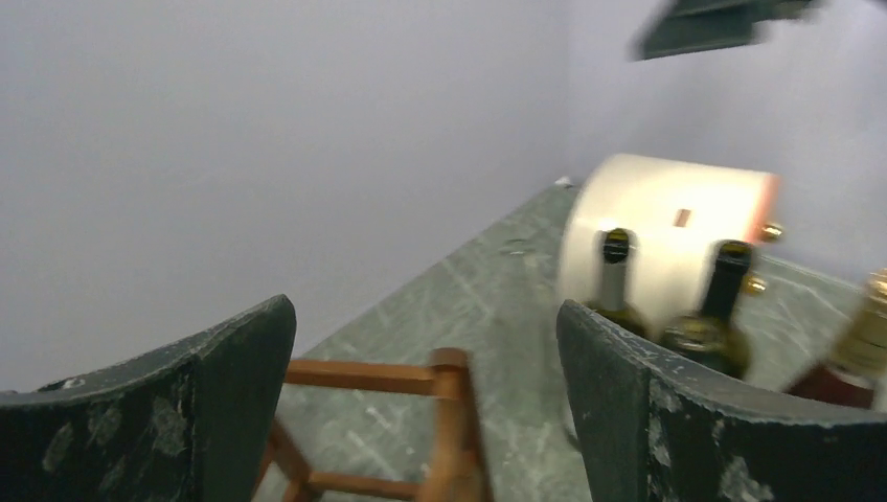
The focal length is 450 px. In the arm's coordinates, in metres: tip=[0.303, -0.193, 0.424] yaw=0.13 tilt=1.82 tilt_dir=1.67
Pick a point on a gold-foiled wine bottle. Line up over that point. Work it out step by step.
Gold-foiled wine bottle: pixel (611, 305)
Spot straight below the gripper: below the picture
Error right in the picture ≈ 0.123 m
Error up in the picture ≈ 0.176 m
Picture right, in the arm's axes = (cos(yaw), sin(yaw)) = (cos(0.13), sin(0.13)) = (0.992, 0.130)
Picture up, in the arm's axes = (-sin(yaw), cos(yaw)) = (-0.130, 0.992)
Move = error right × picture right + error up × picture up = 0.123 × (0.992, 0.130) + 0.176 × (-0.130, 0.992) = (0.099, 0.191) m
Goal = tip + move = (0.303, -0.193) + (0.099, 0.191) = (0.402, -0.002) m
Distance to move = √(0.099² + 0.191²) = 0.215 m
Lined up before the move (within 0.02 m)? 0.215 ≥ 0.02, so no
